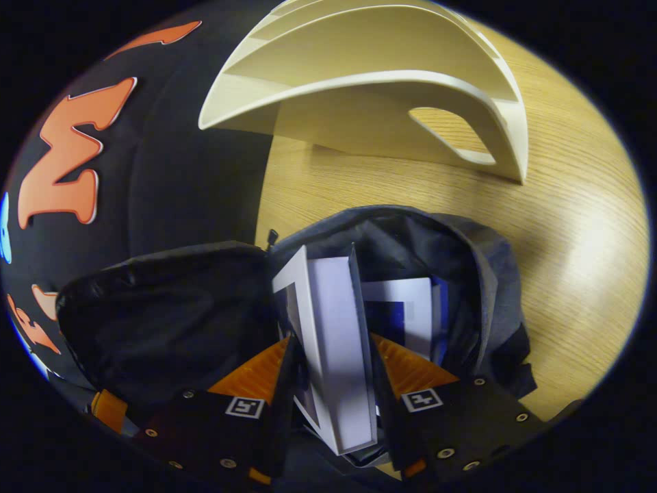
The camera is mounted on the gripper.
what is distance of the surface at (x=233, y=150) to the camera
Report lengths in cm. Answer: About 47.0 cm
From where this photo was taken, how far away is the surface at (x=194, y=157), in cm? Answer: About 41.0 cm
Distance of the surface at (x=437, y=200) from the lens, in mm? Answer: About 204 mm
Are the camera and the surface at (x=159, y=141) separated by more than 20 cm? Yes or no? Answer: Yes
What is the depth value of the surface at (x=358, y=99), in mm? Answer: About 80 mm
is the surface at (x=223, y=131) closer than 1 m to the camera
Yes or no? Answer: Yes
